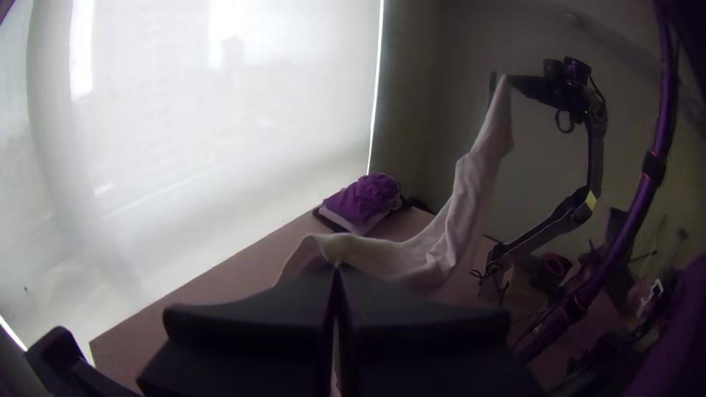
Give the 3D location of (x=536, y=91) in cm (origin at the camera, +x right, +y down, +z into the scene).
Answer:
(38.5, -21.4, 33.5)

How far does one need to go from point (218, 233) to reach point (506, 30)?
6.950 feet

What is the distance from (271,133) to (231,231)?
1.211 feet

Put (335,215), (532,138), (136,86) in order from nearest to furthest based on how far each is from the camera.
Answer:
(136,86) → (335,215) → (532,138)

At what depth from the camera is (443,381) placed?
0.116 ft

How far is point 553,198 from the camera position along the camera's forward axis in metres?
1.346

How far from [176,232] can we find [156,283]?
0.634 ft

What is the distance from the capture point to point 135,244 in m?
0.559

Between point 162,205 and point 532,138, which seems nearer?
point 162,205

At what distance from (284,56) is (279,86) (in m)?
0.108

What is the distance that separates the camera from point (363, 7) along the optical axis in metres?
0.901

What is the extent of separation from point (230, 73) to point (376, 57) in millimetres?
790

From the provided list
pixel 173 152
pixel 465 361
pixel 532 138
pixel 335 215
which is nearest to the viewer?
pixel 465 361

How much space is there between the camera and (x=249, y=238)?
921 millimetres

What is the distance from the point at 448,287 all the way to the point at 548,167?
4.788 feet

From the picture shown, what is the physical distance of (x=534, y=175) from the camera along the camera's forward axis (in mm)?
1425

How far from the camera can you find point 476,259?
2.434 ft

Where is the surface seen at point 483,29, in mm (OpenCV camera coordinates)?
(1081, -1272, 1282)

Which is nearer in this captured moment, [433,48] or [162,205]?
[162,205]

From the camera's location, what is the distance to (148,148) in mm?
521

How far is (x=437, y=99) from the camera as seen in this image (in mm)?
1790

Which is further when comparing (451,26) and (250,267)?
(451,26)

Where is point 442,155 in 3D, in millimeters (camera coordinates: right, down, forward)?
(881, -395, 1932)
